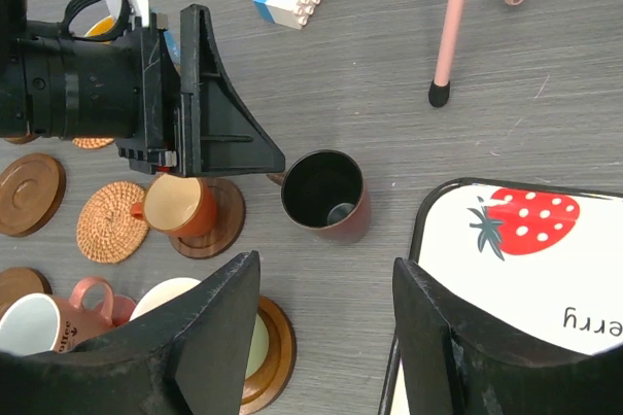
> If the small orange cup at 178,205 stays put, which way does the strawberry tray at 593,267 go to reach it, right or left?
left
> Which horizontal direction does the small orange cup at 178,205 take toward the dark brown cup at 323,192 in this image, right or left?
right
> The strawberry tray at 593,267 is the target. Which way does the dark coaster at 266,382 have to move in the image to reach it, right or left?
right
> To place the dark brown cup at 323,192 at the strawberry tray at 593,267, would a person move it down or up in the picture?
down
> From the dark coaster at 266,382, is the strawberry tray at 593,267 down or up in the frame?
up
